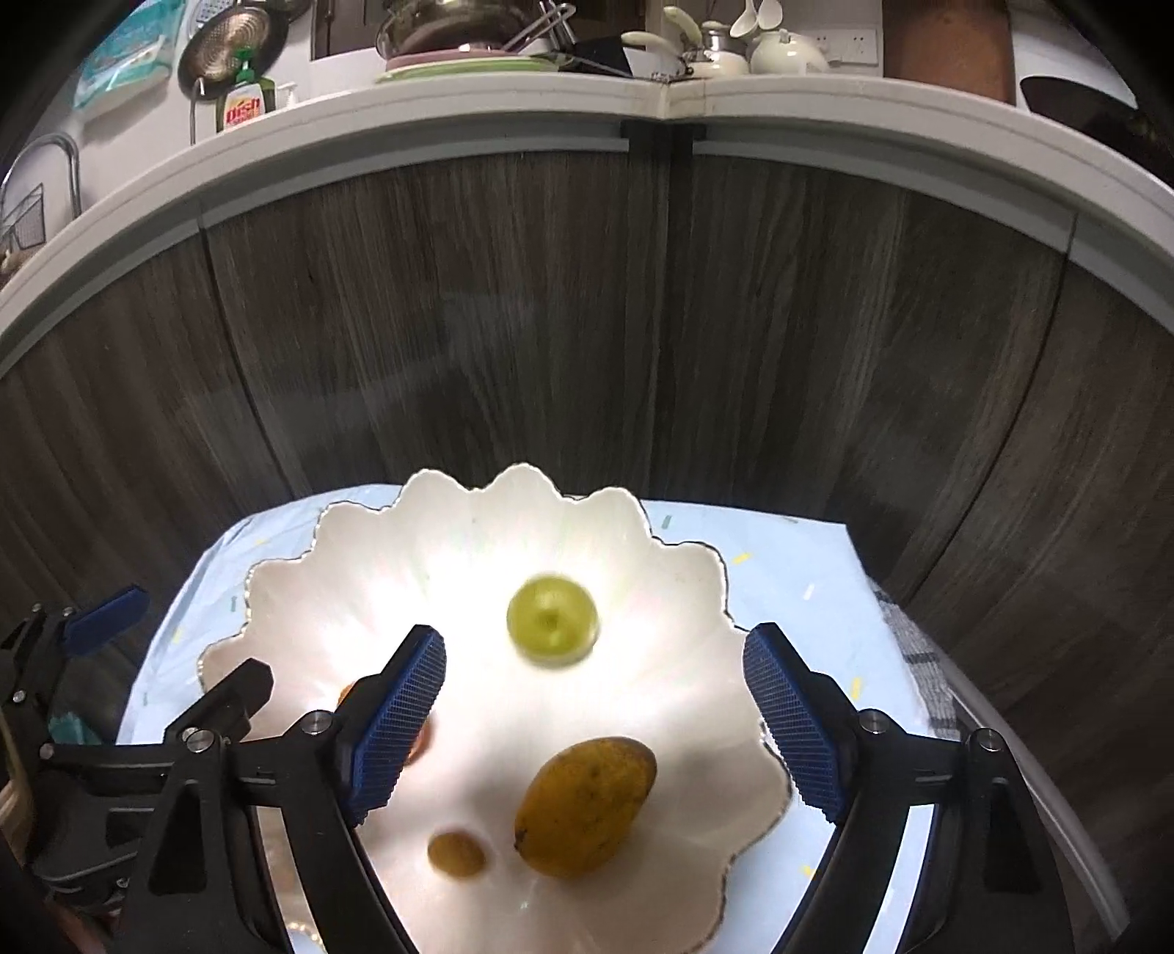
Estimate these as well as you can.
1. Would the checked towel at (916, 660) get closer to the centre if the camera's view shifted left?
no
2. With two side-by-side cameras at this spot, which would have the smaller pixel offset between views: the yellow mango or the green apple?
the green apple
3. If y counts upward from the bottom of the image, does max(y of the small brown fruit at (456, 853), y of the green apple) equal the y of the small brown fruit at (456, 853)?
no
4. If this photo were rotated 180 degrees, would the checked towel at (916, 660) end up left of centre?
yes
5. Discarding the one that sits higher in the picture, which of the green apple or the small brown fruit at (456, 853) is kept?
the small brown fruit
